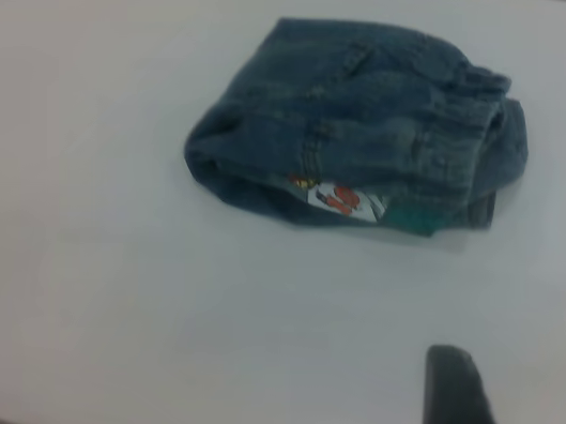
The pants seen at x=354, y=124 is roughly 27 centimetres across.
